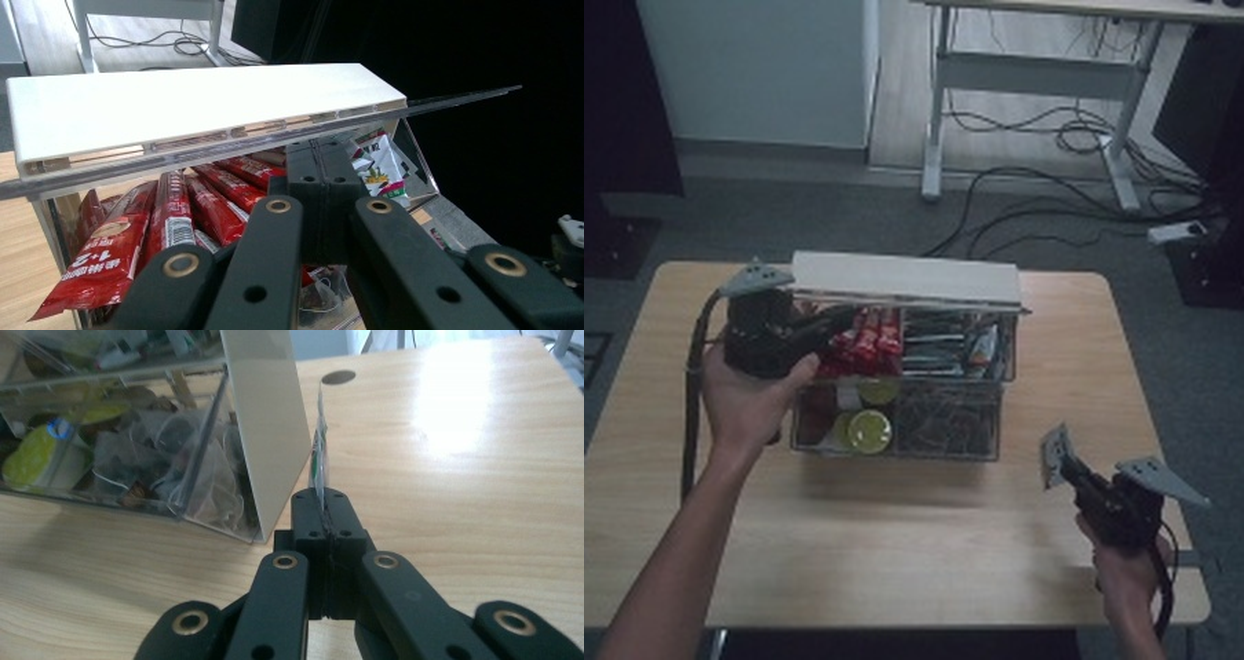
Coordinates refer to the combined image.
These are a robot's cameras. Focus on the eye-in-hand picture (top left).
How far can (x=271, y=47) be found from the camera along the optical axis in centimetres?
183.8

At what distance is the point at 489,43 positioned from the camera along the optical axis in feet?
3.354

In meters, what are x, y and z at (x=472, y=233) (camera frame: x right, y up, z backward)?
(0.882, -0.331, -1.447)

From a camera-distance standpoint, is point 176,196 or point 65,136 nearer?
point 65,136

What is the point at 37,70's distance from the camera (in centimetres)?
147.1

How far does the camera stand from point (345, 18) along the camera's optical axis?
146.2 centimetres

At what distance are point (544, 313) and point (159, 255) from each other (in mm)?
69

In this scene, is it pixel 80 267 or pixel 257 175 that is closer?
pixel 80 267

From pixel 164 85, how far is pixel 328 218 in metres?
0.144

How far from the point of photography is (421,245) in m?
0.063

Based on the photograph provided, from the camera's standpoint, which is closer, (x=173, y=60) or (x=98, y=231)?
(x=98, y=231)

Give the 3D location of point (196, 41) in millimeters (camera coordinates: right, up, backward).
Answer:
(-709, 915, -2204)

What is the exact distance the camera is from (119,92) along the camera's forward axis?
16.5 centimetres

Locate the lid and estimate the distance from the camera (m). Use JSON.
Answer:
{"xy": [193, 109], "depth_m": 0.173}

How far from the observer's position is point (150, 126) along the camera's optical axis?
0.153m

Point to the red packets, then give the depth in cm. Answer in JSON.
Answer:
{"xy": [171, 213], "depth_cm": 14.9}

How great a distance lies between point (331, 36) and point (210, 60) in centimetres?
94.0

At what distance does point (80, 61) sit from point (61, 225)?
193.6 centimetres

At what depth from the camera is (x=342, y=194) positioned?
89mm
